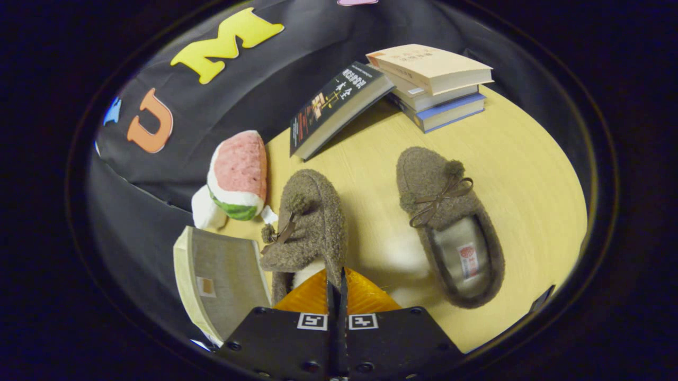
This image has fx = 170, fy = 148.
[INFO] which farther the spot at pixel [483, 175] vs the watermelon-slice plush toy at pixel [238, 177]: watermelon-slice plush toy at pixel [238, 177]
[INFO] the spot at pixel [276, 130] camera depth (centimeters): 58
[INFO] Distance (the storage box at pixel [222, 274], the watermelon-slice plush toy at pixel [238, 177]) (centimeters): 23
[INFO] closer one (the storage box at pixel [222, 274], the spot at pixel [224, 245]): storage box at pixel [222, 274]
